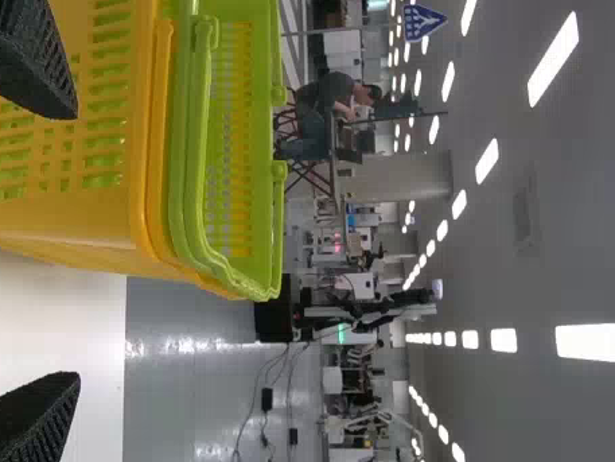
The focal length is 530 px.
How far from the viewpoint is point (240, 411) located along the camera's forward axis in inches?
154.87

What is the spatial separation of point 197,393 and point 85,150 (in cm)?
291.0

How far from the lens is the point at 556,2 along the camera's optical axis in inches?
181.51

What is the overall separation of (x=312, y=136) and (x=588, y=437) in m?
3.450

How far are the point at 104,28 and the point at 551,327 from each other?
540.5cm

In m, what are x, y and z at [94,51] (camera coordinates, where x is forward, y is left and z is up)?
(0.327, 0.133, 0.112)

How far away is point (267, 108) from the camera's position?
1.836 feet

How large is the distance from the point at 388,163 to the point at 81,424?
7.681 metres

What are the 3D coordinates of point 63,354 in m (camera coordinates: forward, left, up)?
(0.519, 0.244, -0.125)

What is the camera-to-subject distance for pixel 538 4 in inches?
196.03

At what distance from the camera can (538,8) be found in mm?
4985

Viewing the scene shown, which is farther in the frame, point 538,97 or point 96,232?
point 538,97

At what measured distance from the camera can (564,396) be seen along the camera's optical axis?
4.775 m

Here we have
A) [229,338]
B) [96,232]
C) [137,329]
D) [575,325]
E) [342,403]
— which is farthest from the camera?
[342,403]

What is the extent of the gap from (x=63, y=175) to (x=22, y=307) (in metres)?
0.205

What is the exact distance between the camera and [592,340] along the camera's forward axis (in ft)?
13.621

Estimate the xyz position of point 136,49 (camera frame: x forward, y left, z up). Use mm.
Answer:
(313, 101, 108)

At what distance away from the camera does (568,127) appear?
4.462m

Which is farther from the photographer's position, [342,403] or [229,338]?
[342,403]

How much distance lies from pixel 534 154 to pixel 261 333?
3.151m

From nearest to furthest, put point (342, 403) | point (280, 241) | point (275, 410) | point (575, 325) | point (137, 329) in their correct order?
point (280, 241)
point (137, 329)
point (575, 325)
point (275, 410)
point (342, 403)

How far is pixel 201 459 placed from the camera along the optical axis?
9.896 ft

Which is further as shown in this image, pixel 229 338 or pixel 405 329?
pixel 405 329
